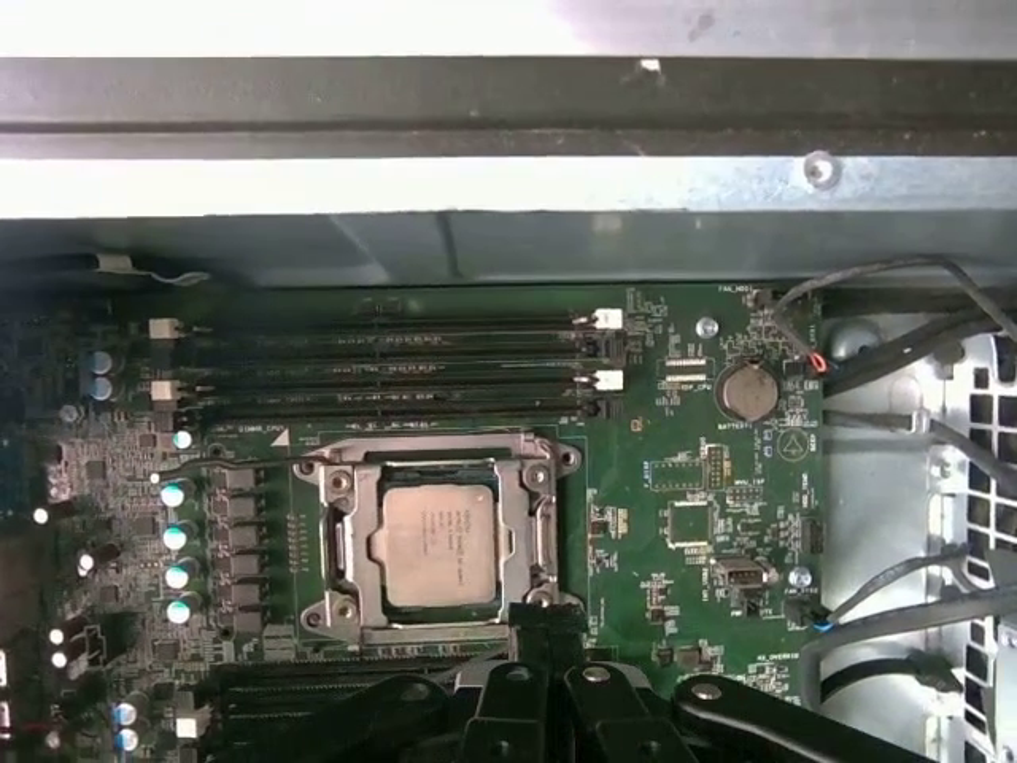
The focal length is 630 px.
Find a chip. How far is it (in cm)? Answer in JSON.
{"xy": [433, 544], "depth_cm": 22.4}
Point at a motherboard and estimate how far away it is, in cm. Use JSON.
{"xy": [283, 499], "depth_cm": 22.9}
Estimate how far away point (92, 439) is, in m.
0.224
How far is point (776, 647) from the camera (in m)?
0.241
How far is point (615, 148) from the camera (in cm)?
7.9
